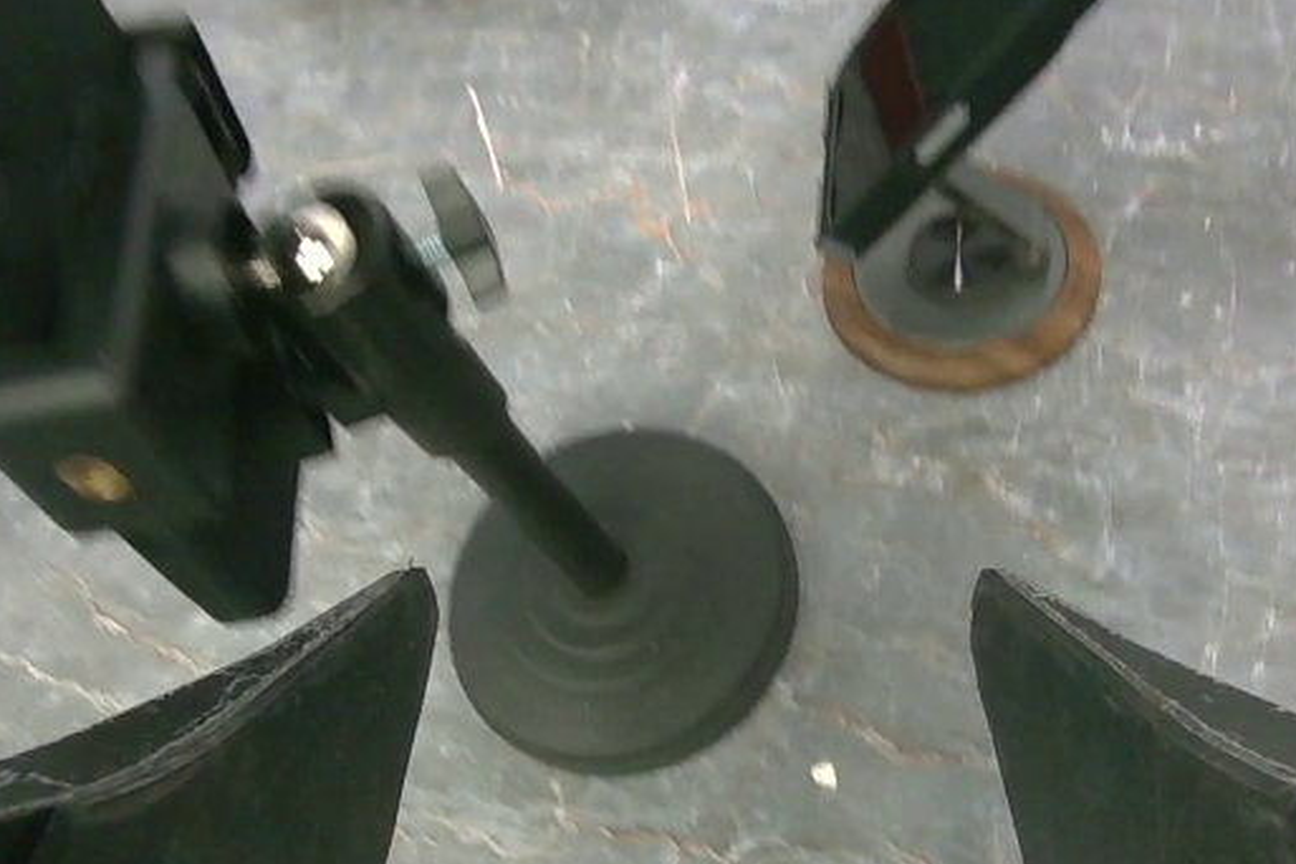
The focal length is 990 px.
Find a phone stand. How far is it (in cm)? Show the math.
Location: (976, 294)
Opposite edges: (870, 362), (1075, 210)
Apparent span = sqrt((1075 - 870)^2 + (362 - 210)^2) = 255 px
Physical span: about 9.0 cm
Depth = focal length * physical span / apparent span = 990 * 9.0 / 255 = 34.9 cm
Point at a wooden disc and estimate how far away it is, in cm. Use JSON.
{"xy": [925, 365], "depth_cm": 32.4}
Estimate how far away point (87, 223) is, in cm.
14.3
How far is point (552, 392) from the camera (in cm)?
35.9
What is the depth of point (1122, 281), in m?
0.330
